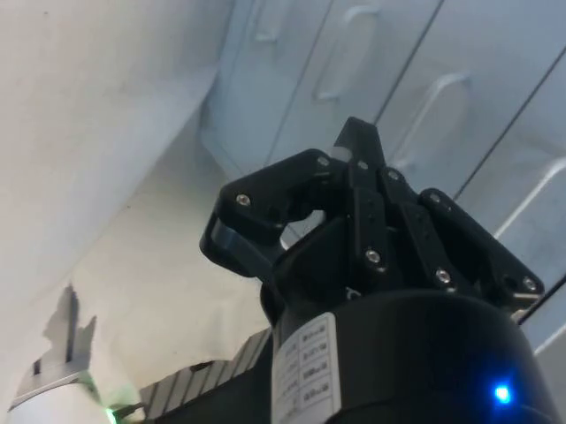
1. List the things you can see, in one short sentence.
I can see a black gripper with a white label and a blue light, pale panels with handles, a pale wall or surface, and part of a white device with a green glow.
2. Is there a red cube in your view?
No, there isn't.
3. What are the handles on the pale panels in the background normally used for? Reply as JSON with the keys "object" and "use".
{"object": "handle", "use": "pulling something open or closed"}
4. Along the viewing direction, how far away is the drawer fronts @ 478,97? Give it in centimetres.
30.8 centimetres
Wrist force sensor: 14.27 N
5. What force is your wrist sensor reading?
My wrist force sensor reads 14.27 N.
